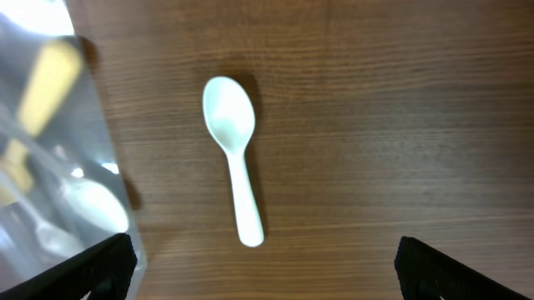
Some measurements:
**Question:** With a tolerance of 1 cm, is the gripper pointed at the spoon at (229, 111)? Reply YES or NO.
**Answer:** NO

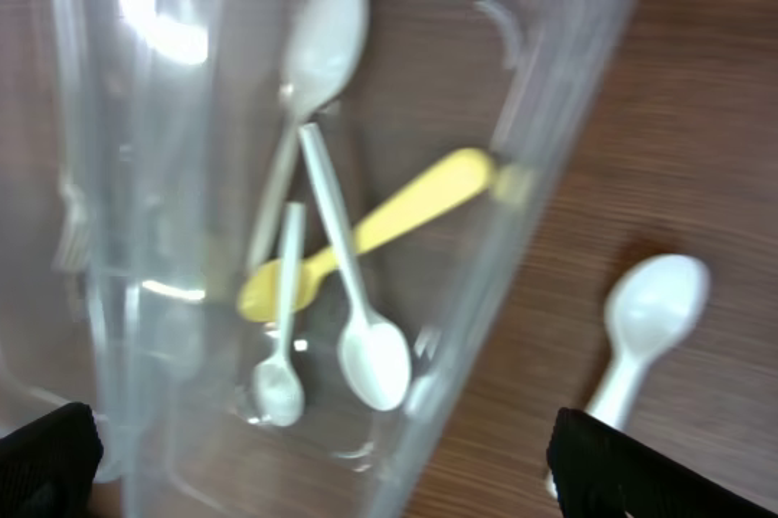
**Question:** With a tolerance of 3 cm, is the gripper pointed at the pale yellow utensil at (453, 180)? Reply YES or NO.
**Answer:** NO

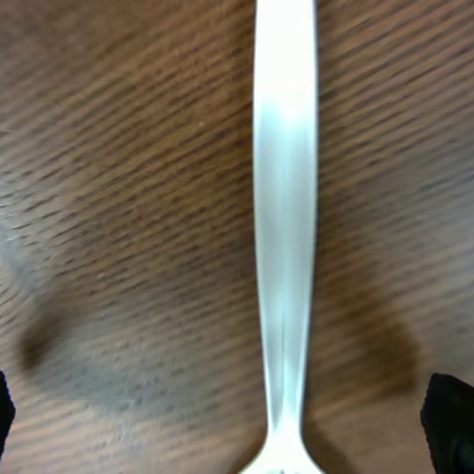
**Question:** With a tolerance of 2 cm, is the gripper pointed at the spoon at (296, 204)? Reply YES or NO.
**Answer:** NO

